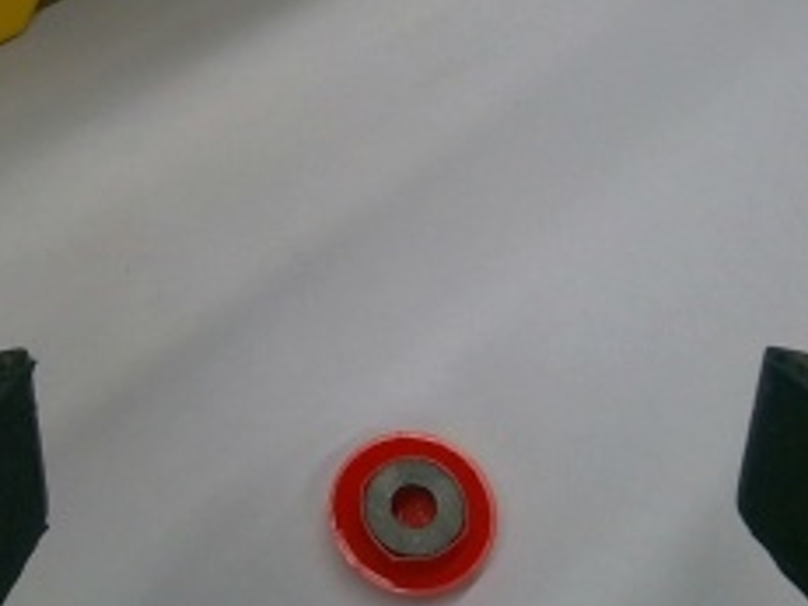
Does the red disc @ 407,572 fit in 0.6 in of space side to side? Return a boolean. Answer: false
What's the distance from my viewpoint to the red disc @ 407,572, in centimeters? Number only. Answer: 13.0
